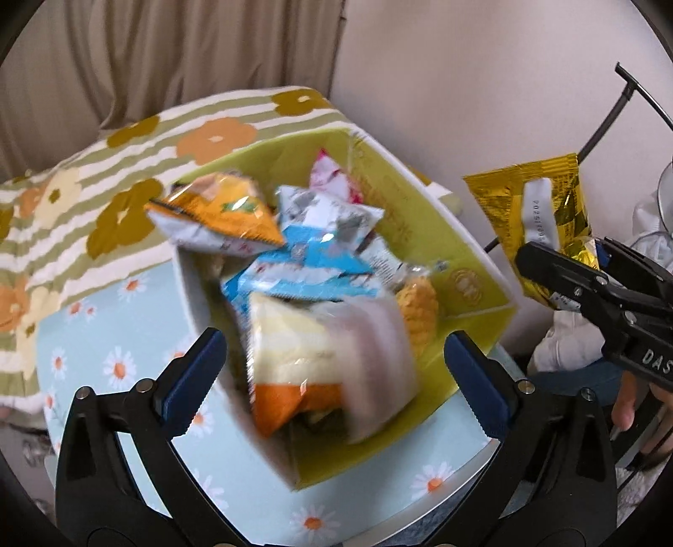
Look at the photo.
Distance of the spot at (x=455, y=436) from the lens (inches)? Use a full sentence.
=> From the viewpoint of this photo, the spot at (x=455, y=436) is 9.4 inches away.
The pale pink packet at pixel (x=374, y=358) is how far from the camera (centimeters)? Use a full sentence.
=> The camera is separated from the pale pink packet at pixel (x=374, y=358) by 16.4 centimeters.
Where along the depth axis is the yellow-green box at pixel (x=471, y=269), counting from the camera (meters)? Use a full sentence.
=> The depth of the yellow-green box at pixel (x=471, y=269) is 0.240 meters.
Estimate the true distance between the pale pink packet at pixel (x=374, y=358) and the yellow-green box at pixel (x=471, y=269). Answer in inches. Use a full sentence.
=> The direct distance between the pale pink packet at pixel (x=374, y=358) and the yellow-green box at pixel (x=471, y=269) works out to 5.8 inches.
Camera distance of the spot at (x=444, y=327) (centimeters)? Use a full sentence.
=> From the viewpoint of this photo, the spot at (x=444, y=327) is 28.0 centimeters away.
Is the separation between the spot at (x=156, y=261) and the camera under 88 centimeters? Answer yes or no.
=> yes
